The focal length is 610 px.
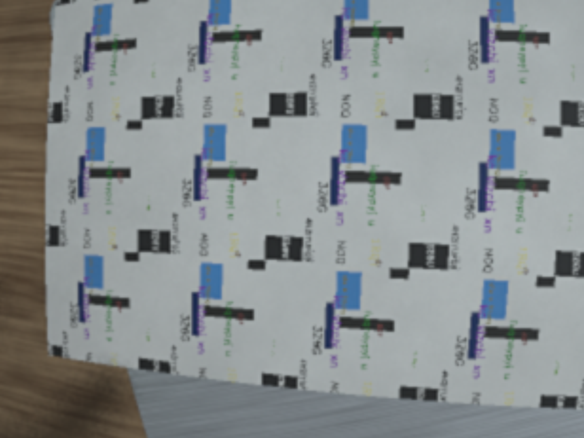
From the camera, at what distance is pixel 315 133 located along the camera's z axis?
11.17 inches

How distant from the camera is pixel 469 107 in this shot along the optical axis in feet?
0.88

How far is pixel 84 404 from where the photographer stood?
1.057 feet

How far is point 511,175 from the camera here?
0.26 m

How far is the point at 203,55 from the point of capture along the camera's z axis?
0.969ft

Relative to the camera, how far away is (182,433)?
0.31 m

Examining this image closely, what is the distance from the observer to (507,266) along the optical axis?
0.27 metres

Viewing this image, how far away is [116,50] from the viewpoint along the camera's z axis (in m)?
0.31

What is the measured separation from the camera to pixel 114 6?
0.31 metres
